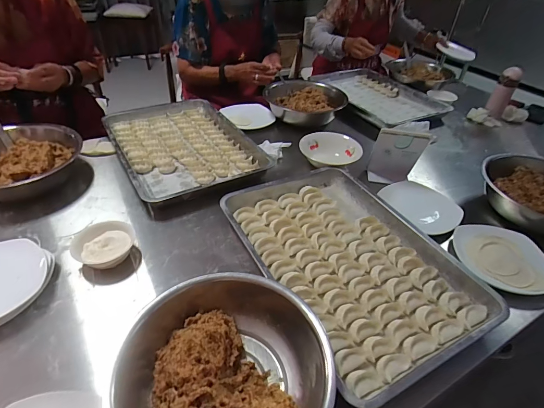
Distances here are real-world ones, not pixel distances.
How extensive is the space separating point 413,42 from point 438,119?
29.00 inches

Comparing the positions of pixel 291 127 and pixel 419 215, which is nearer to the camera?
pixel 419 215

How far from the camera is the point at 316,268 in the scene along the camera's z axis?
0.631 m

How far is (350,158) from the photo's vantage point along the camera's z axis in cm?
92.2

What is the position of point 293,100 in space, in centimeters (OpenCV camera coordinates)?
(7.2, -35.4, 113.9)

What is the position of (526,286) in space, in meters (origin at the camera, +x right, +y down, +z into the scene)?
(0.487, 0.158, 0.636)

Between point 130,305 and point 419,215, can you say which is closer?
point 130,305

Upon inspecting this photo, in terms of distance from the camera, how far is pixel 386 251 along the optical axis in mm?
674

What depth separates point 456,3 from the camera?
2219mm

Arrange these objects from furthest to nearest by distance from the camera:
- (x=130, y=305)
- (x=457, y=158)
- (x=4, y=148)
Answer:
1. (x=457, y=158)
2. (x=4, y=148)
3. (x=130, y=305)

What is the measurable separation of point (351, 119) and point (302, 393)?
963 mm

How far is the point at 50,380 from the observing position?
0.467 m

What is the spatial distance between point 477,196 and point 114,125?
1038 mm

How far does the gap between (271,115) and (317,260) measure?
611 mm

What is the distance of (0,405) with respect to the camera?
17.40 inches

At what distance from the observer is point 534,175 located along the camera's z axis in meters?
0.830

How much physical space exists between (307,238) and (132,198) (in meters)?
0.414

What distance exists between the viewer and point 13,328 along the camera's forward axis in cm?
52.8

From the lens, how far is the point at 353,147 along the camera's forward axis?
0.922 meters

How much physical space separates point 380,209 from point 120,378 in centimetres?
59.1

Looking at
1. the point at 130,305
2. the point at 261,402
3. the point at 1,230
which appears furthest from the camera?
the point at 1,230

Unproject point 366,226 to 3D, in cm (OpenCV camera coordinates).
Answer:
(20.3, 4.9, 71.6)
